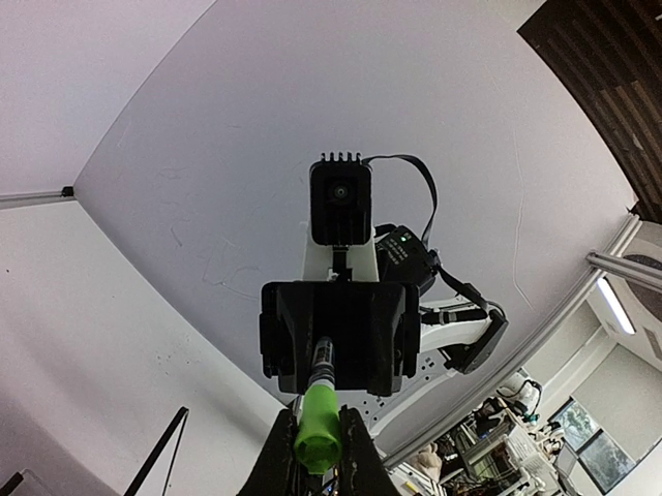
What's the depth of the point at (389, 236) in this frame? 316 millimeters
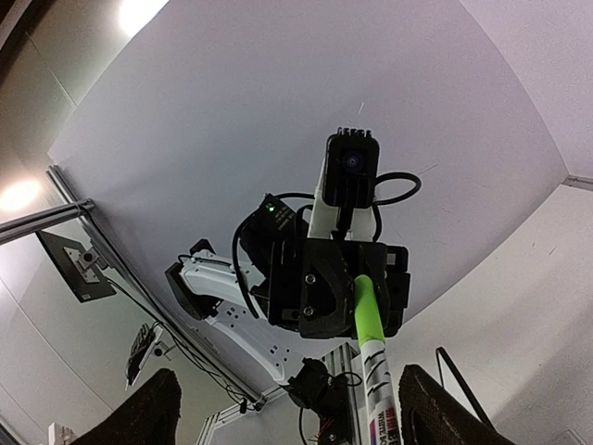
What's the depth of the point at (196, 149) in this frame? 688 millimeters
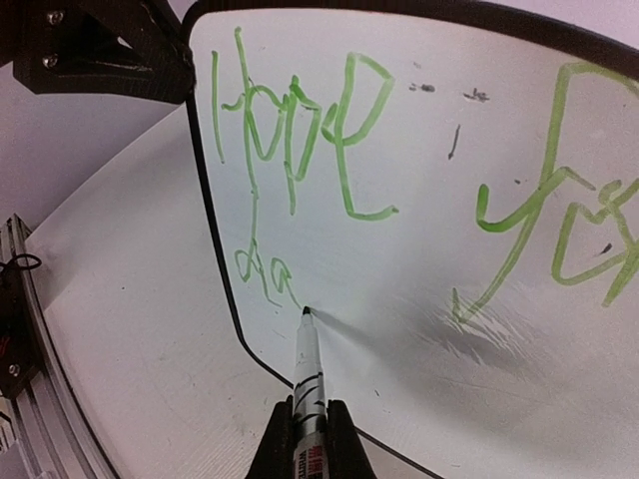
What's the depth of the point at (226, 222) in this frame? 154 millimeters
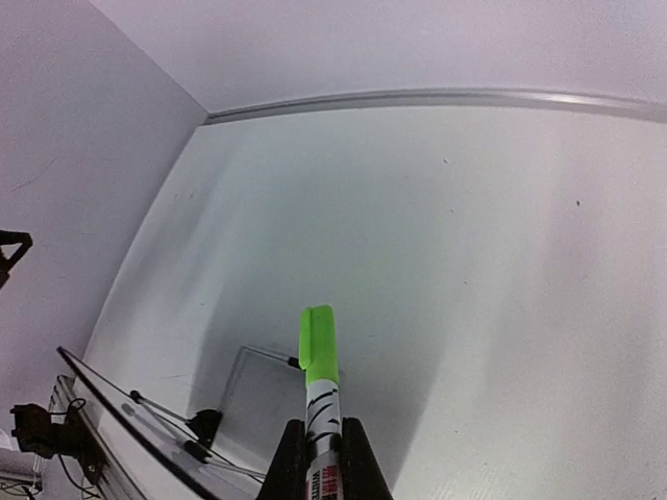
What's the depth of the point at (260, 16) in this frame? 489 millimeters
